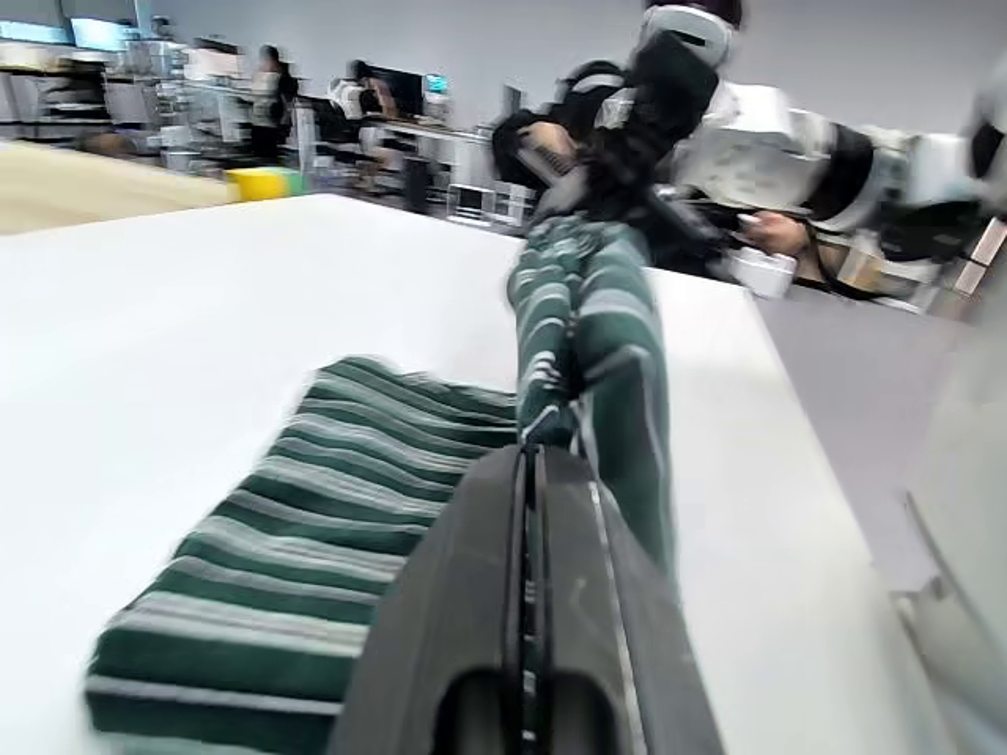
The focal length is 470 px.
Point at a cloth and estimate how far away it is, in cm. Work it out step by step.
Pixel: (592, 389)
Endpoints: (518, 407), (666, 396)
Apparent span = √((666 - 518)² + (407 - 396)²) = 148 px
Real span ≈ 3.4 cm
Distance from the camera = focal length · real span / apparent span = 470 · 3.4 / 148 = 10.8 cm
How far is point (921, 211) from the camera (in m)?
0.34
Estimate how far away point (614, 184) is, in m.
0.30
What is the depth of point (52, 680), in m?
0.14
